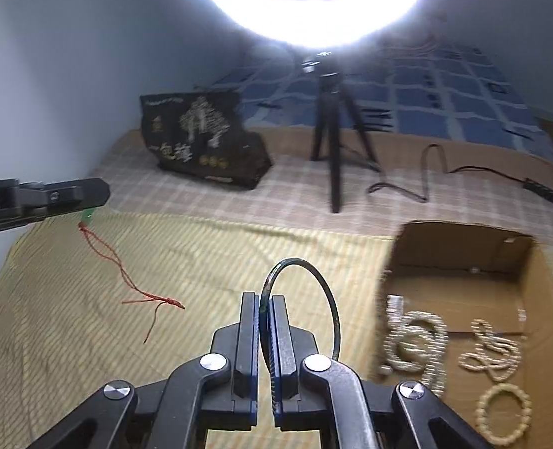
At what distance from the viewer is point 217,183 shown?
48.7 centimetres

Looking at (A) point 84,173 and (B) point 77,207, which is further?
(A) point 84,173

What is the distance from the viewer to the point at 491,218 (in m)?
0.345

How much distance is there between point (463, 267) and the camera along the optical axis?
11.44 inches

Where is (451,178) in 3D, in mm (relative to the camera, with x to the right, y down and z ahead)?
(268, -68, 412)

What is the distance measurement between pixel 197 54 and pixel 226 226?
75.7cm

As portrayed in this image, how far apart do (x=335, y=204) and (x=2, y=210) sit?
1.224ft

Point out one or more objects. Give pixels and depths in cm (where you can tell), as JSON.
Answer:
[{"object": "thin bangle", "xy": [319, 279]}, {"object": "beaded bracelet", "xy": [502, 415]}, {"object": "cardboard box", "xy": [520, 268], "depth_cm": 25.8}, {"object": "tripod", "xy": [334, 134], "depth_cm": 37.5}]

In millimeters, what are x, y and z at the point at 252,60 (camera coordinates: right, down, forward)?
(-85, -647, 1093)

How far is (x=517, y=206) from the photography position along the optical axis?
34.8 cm

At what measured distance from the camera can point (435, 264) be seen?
0.982 ft

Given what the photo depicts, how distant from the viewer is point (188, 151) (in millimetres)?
478

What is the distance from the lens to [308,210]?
414mm

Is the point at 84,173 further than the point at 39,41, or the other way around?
the point at 84,173

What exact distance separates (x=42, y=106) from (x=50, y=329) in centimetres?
44.5

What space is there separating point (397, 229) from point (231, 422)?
34.4 cm

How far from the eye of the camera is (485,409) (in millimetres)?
187

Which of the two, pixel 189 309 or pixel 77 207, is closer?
pixel 77 207
